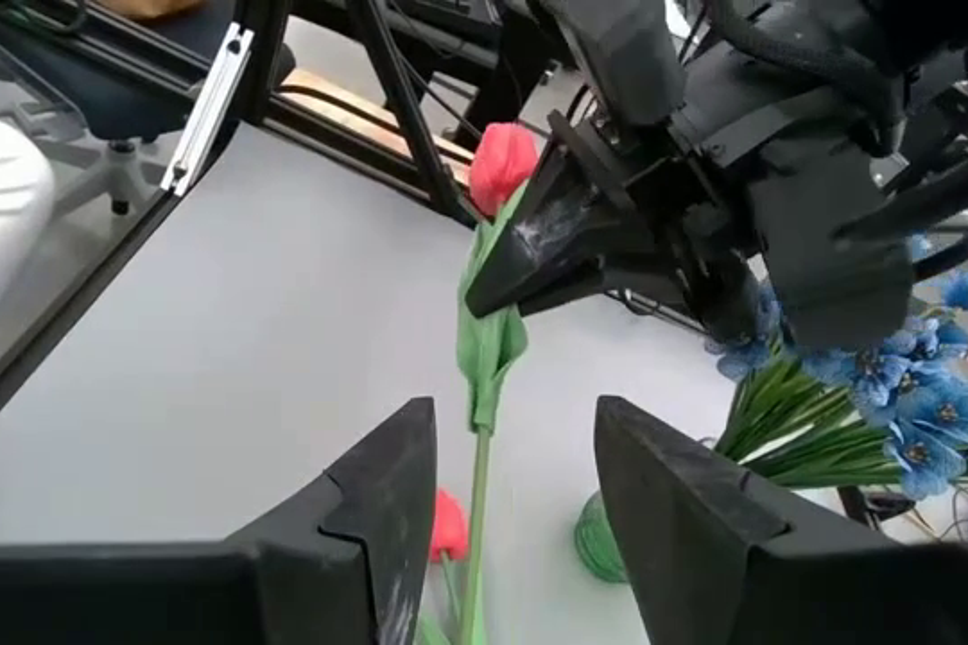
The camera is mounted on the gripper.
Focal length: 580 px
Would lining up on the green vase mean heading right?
yes
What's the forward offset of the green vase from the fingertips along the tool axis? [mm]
238 mm
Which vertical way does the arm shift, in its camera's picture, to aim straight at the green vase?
down
